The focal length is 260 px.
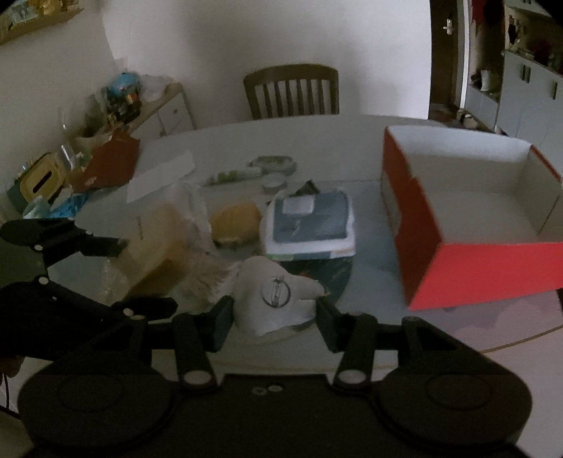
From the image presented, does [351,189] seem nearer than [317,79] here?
Yes

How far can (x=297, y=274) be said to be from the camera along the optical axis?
302 mm

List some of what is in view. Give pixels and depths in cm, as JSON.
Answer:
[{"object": "white tooth-shaped plush", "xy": [274, 296], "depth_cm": 12.9}, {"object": "yellow plush", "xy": [236, 222], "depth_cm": 31.8}, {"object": "blue-and-white packet", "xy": [310, 222], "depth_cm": 28.0}, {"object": "cluttered sideboard", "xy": [106, 123], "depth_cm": 88.2}]

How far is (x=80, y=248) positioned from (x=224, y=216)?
18.1 centimetres

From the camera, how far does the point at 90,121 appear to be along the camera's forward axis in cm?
80.3

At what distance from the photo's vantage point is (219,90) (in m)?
1.154

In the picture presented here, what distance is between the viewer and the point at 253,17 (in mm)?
861

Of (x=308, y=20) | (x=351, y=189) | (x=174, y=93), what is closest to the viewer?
(x=351, y=189)

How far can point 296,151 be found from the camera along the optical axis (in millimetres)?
492

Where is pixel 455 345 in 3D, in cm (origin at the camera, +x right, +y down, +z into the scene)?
(5.8, 3.4, 6.5)

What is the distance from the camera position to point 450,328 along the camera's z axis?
218 mm

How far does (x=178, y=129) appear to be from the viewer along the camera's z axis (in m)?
1.123

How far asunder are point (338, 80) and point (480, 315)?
121.5 centimetres

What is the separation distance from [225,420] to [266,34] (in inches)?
51.96

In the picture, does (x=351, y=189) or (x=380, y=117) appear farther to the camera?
(x=380, y=117)

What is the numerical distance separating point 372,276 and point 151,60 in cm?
142.6

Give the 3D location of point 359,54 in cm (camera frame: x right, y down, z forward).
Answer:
(38.7, -87.0, 95.4)

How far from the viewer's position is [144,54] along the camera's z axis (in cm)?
97.2
